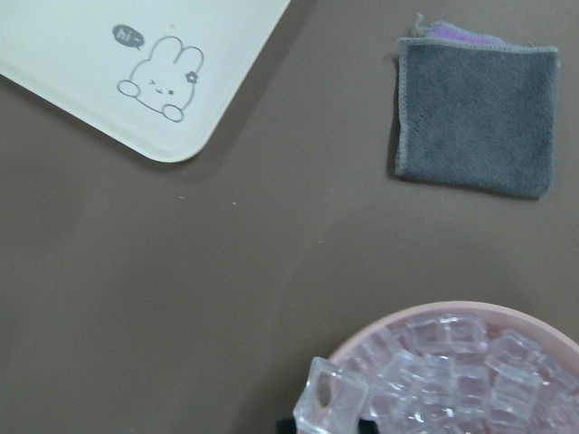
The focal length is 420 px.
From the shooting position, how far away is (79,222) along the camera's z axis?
1.084 feet

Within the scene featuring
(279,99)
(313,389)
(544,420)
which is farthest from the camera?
(279,99)

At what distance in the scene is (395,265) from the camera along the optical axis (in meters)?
0.331

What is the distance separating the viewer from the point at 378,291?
329 mm

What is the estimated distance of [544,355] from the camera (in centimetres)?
24.9

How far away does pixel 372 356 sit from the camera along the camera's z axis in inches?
10.25

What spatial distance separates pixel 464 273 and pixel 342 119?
6.20 inches

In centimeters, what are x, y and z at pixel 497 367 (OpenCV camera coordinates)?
(12.8, 9.4, 25.8)

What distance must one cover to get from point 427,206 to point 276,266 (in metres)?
0.130

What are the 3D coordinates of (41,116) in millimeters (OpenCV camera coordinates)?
(-203, -81, 340)

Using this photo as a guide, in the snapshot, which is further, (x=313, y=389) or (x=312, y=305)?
(x=312, y=305)

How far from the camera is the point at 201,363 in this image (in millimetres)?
320

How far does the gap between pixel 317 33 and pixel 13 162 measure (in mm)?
269

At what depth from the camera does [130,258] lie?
328 mm

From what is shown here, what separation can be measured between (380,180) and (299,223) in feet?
0.244

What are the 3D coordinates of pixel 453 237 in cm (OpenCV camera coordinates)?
(13.0, 1.7, 33.4)

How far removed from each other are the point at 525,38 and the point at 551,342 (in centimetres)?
25.6

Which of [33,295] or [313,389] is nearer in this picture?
[313,389]

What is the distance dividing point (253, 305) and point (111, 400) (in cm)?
12.9

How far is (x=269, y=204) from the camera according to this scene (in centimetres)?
33.5

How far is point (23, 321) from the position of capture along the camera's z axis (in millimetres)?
322

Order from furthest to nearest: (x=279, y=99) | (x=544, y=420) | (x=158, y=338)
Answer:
1. (x=279, y=99)
2. (x=158, y=338)
3. (x=544, y=420)
